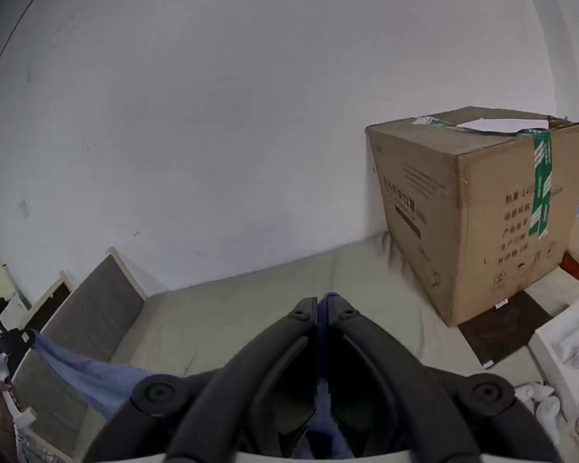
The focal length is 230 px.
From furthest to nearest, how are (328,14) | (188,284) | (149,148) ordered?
(188,284) → (149,148) → (328,14)

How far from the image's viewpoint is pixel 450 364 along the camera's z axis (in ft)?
1.393

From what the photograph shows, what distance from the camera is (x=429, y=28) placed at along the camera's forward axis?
55.9 centimetres

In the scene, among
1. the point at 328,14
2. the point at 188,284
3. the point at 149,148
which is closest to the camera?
the point at 328,14

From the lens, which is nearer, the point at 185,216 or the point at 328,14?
the point at 328,14

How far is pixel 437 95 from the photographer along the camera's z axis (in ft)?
2.329

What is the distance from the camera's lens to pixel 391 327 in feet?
1.994

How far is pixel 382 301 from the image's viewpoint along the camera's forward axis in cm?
70.8

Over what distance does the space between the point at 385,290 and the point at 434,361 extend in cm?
31.7

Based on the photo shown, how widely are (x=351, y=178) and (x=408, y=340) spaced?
66.2 cm

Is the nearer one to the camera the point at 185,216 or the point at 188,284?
the point at 185,216

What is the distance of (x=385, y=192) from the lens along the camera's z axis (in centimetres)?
85.6

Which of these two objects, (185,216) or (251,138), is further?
(185,216)

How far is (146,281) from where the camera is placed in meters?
1.267

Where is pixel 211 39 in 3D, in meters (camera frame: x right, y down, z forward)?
(-0.342, -0.737, 0.660)

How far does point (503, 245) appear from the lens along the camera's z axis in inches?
14.55

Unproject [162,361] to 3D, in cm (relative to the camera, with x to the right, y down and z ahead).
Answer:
(-54.0, 54.8, 78.1)

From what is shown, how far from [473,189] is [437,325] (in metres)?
0.426

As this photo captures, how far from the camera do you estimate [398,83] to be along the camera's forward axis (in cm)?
71.2

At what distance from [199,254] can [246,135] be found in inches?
25.21

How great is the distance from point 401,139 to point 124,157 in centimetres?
118.7

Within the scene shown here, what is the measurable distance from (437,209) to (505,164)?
0.188 m

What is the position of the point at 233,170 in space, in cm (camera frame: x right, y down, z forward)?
(-24.0, -25.1, 92.8)
